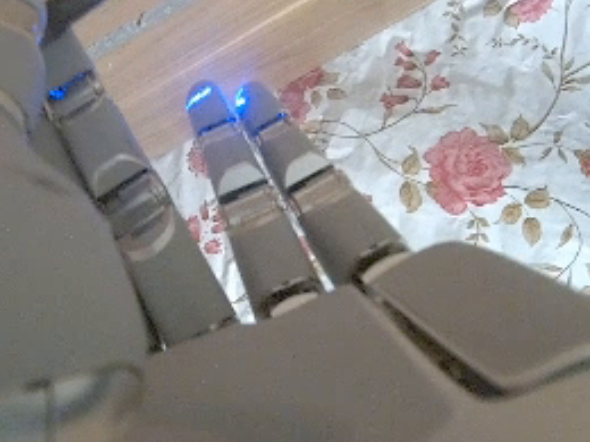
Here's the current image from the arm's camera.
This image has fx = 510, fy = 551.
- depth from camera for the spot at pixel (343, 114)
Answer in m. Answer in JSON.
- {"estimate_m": 0.581}
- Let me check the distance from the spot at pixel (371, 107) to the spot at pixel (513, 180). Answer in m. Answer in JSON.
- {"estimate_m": 0.154}
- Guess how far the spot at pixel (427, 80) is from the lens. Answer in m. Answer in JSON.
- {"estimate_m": 0.589}
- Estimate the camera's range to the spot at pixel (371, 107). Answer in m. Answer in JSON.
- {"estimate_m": 0.581}
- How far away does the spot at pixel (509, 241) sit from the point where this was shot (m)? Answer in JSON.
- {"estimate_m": 0.538}
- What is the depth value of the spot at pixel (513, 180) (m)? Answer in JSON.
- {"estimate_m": 0.548}
